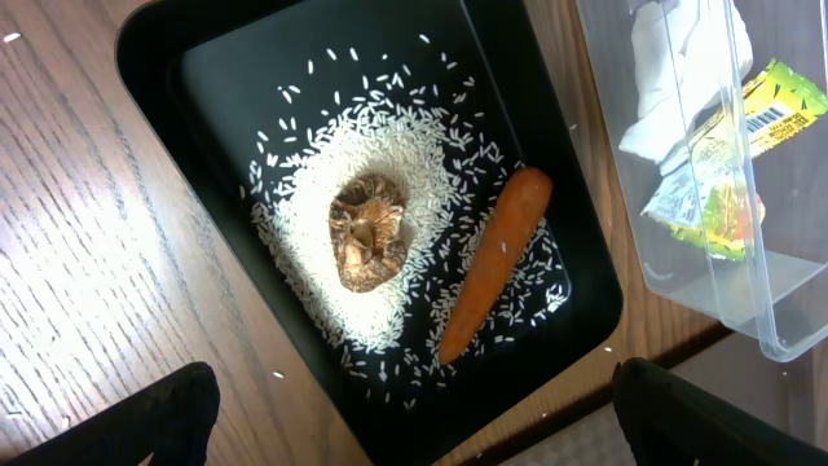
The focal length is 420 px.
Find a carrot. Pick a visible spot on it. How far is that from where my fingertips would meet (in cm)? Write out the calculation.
Where the fingertips would meet: at (412, 383), depth ≈ 9.5 cm
Carrot: at (515, 215), depth ≈ 25.1 cm
Forward = object depth − fingertip depth = 25.1 − 9.5 = 15.6 cm
Right of the fingertips ≈ 6.0 cm
Down from the fingertips ≈ -4.5 cm
Straight-line distance = √(forward² + right² + down²) = √(15.6² + 6.0² + (-4.5)²) = 17.3 cm
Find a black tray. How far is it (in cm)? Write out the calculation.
Position in the image: (481, 27)
Opposite edges: (242, 264), (543, 67)
Size in pixels = √((543 − 242)² + (264 − 67)²) = 360 px
True size ≈ 19.6 cm
Distance from the camera = focal length × true size / size in pixels = 420 × 19.6 / 360 = 22.9 cm
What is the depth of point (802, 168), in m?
0.310
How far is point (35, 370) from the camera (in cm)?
21.4
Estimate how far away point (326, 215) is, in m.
0.240
